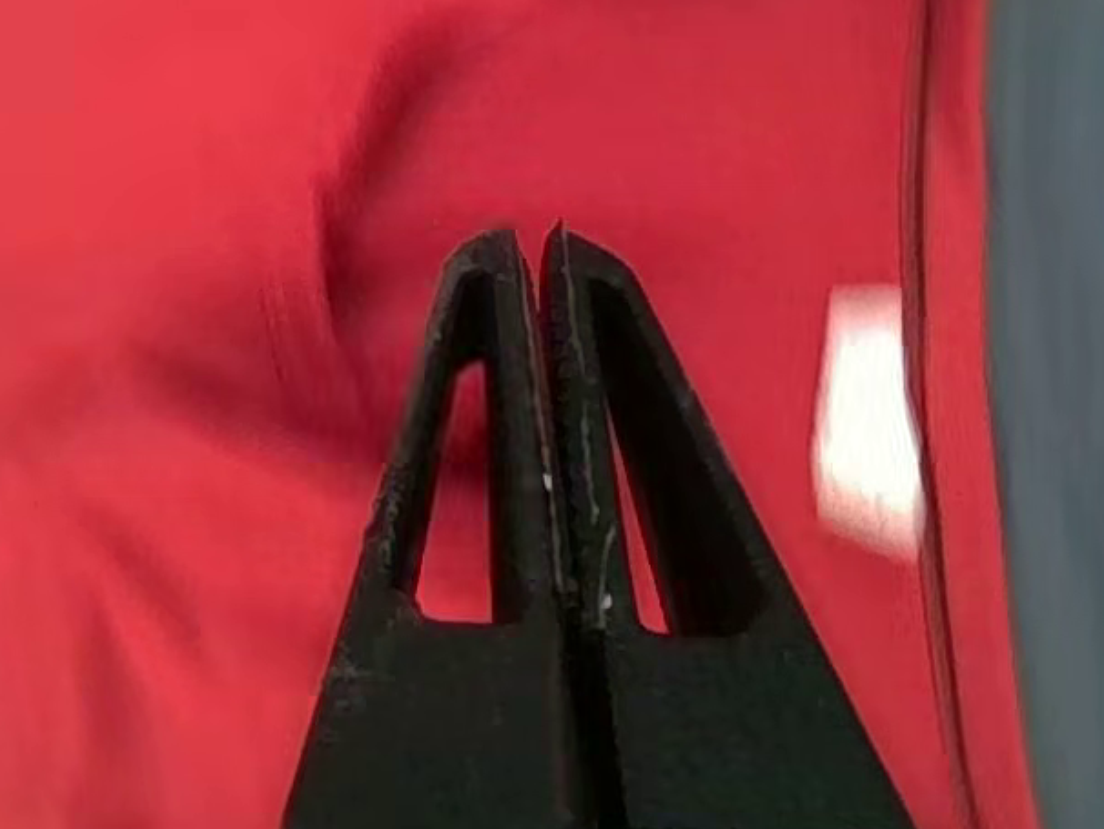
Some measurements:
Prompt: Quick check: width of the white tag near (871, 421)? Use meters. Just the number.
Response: 0.015

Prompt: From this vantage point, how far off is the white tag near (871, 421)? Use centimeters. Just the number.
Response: 18.3

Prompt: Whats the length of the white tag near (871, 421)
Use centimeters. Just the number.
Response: 4.2

